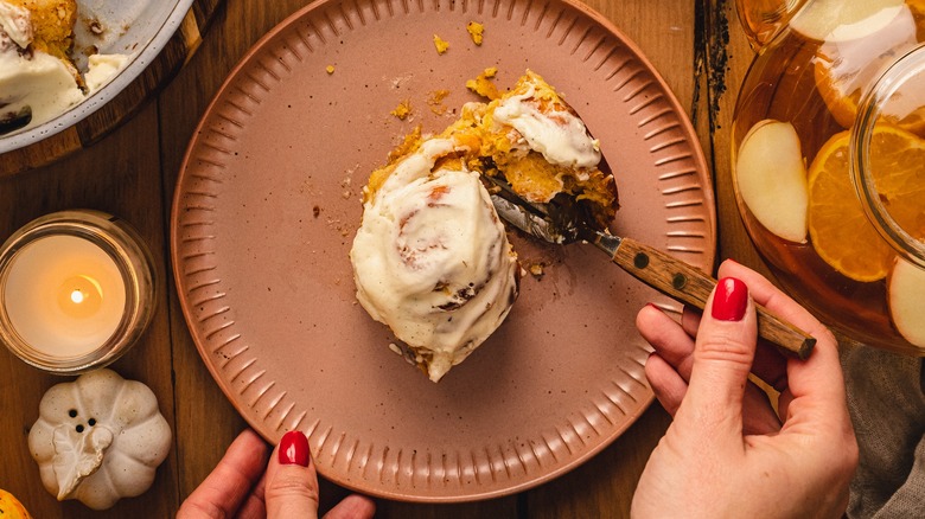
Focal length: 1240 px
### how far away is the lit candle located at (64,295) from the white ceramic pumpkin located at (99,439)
Around 0.063 m

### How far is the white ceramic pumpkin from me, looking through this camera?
Around 0.508 m

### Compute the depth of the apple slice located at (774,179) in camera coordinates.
Around 0.444 m

